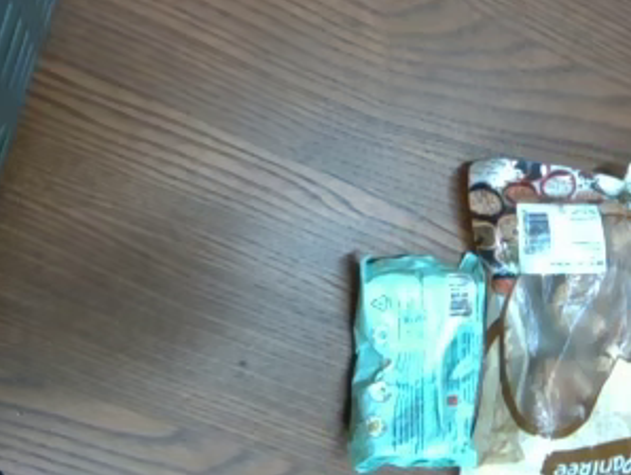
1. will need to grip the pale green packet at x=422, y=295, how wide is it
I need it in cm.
6.9 cm
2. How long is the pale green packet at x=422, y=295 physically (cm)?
11.4 cm
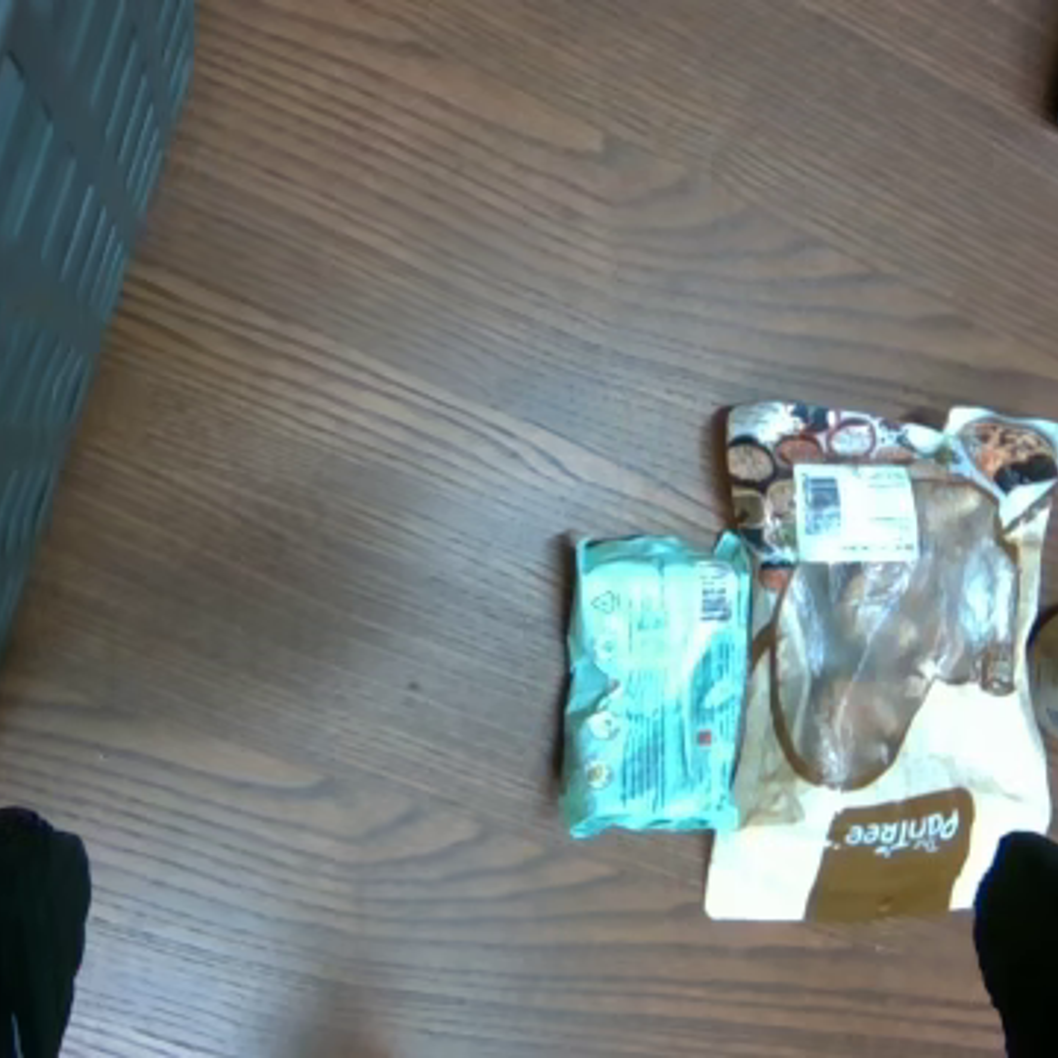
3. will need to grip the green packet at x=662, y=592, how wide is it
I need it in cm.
6.9 cm
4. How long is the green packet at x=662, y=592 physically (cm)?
11.5 cm
